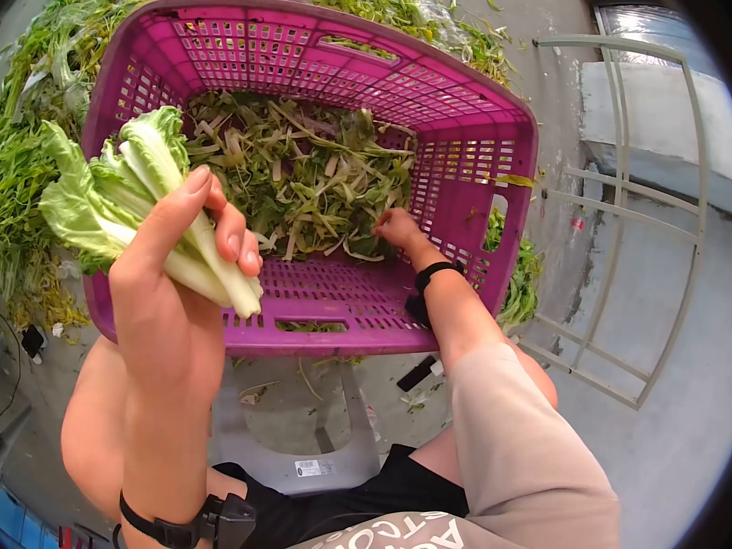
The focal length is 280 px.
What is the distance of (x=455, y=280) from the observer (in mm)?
394

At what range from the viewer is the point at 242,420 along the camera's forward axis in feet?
1.607

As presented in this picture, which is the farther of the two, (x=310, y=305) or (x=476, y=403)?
(x=310, y=305)

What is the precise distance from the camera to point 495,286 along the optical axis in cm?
44.8

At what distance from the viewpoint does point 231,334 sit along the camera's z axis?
0.320 m

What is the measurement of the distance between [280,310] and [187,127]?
1.452ft

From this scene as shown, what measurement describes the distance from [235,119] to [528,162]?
584 millimetres

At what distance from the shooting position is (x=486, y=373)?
260 millimetres

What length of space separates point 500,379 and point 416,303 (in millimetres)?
257

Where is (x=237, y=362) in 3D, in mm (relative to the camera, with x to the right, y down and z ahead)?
(-359, 252, 709)

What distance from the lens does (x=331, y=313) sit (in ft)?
1.442

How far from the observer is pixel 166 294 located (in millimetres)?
103

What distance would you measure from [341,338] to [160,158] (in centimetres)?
30.8

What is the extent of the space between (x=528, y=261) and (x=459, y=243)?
1.822 ft

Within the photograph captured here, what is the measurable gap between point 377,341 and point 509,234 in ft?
0.914

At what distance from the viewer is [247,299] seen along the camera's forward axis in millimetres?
141

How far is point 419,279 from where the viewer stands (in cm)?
44.8

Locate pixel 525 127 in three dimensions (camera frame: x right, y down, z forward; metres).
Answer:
(0.269, -0.239, 0.362)

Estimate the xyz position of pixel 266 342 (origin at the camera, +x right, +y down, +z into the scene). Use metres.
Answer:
(-0.120, 0.083, 0.323)
